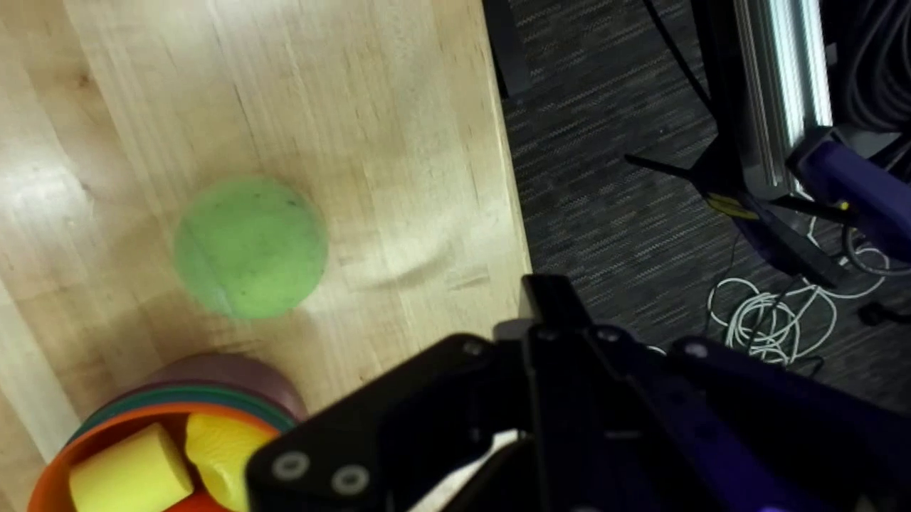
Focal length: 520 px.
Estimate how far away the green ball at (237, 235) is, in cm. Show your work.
Physical size: about 7.0 cm
Endpoints: (198, 196), (301, 299)
Size in pixels = sqrt((301 - 198)^2 + (299 - 196)^2) = 146 px
Distance = focal length * physical size / size in pixels = 520 * 7.0 / 146 = 24.9 cm
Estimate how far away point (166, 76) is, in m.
0.237
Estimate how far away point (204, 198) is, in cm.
25.4
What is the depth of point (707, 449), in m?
0.082
